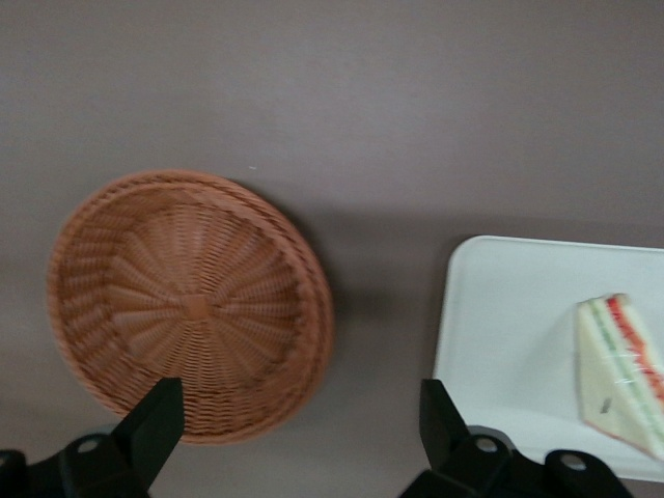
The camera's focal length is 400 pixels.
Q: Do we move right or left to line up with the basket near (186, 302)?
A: Pretty sure it's left.
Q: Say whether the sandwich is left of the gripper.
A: nope
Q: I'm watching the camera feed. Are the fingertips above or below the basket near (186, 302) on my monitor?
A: The fingertips appear below the basket near (186, 302) in the camera image.
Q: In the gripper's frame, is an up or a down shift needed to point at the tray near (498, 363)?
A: It's down in the gripper's frame.
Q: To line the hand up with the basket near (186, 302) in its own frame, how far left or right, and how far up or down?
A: Go 15.0 centimeters left and 4.6 centimeters down.
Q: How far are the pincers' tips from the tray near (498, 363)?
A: Approximately 34.5 centimeters.
